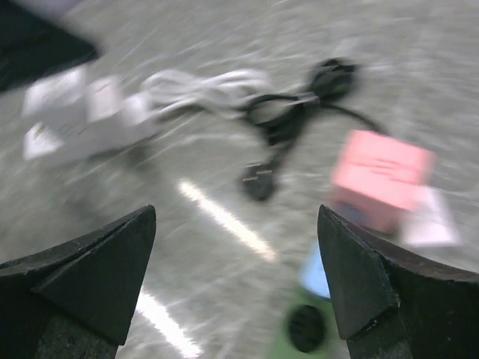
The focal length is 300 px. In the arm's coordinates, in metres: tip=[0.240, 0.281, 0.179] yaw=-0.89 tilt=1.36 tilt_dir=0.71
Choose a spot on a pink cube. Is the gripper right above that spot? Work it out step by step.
Pink cube: pixel (382, 172)
Spot straight below the gripper: (262, 273)
Offset right in the image ≈ 0.105 m
Offset up in the image ≈ 0.062 m
Image right, in the arm's axes = (cos(yaw), sin(yaw)) = (cos(-0.89), sin(-0.89)) = (0.629, -0.777)
Image up, in the arm's axes = (-sin(yaw), cos(yaw)) = (0.777, 0.629)
Move = offset right × image right + offset up × image up = 0.105 × (0.629, -0.777) + 0.062 × (0.777, 0.629) = (0.114, -0.043) m
New position = tip + move = (0.240, 0.281) + (0.114, -0.043) = (0.354, 0.238) m
Distance to move = √(0.114² + (-0.043)²) = 0.122 m
Lined up (within 0.02 m)? 0.122 ≥ 0.02, so no
